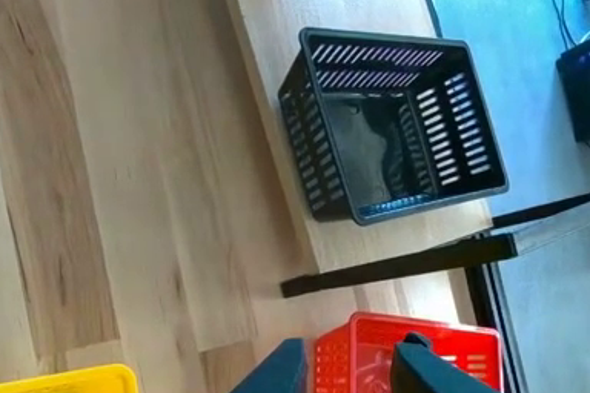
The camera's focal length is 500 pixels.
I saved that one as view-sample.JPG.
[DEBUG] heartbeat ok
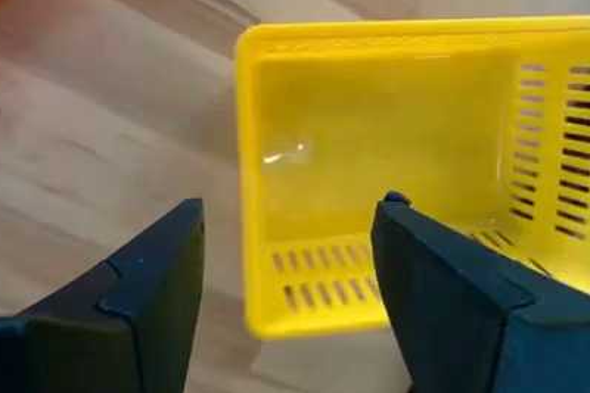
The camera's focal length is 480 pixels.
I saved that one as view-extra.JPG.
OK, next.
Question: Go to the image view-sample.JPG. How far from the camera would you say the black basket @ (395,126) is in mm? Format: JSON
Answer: {"result_mm": 394}

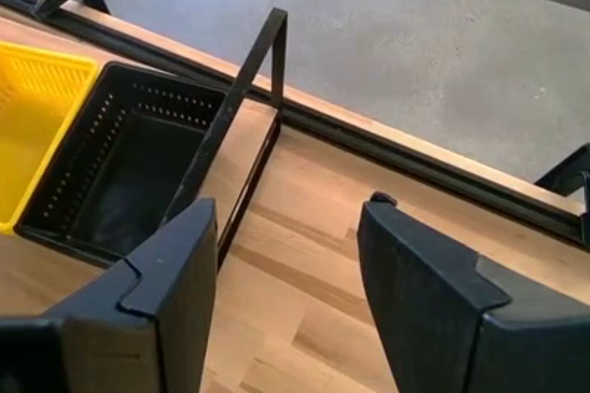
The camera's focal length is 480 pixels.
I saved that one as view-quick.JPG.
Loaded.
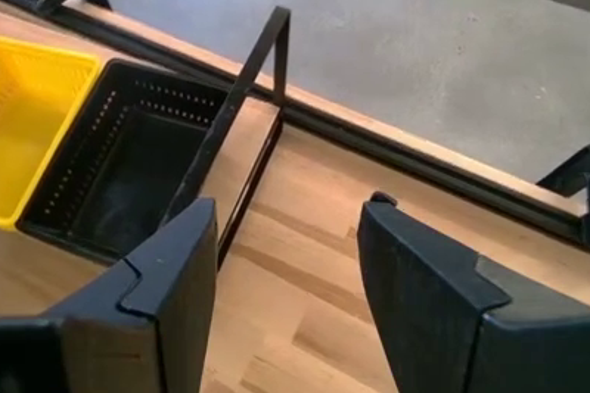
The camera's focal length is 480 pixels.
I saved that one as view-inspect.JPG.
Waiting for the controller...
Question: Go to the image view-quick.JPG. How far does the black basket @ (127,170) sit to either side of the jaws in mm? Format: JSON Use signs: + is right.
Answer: {"right_mm": -117}

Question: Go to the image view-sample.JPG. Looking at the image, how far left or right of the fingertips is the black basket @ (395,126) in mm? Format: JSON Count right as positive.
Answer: {"right_mm": 61}

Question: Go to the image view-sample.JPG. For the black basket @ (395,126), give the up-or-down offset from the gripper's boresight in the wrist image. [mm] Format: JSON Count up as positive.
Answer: {"up_mm": 26}

